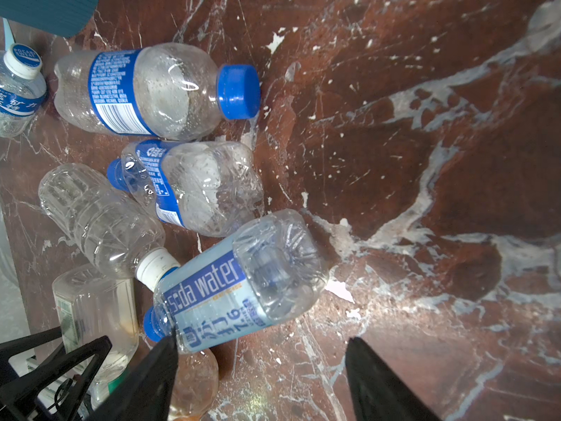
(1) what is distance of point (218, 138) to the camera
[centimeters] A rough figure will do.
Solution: Roughly 19 centimeters.
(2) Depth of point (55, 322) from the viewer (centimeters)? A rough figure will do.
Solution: 40 centimeters, roughly.
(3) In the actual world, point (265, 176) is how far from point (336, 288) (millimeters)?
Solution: That's roughly 88 millimeters.
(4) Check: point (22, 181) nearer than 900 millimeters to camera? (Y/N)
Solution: Y.
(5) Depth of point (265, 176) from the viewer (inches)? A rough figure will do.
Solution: It's roughly 7 inches from the lens.
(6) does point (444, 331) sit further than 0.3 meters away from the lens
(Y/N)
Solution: N.
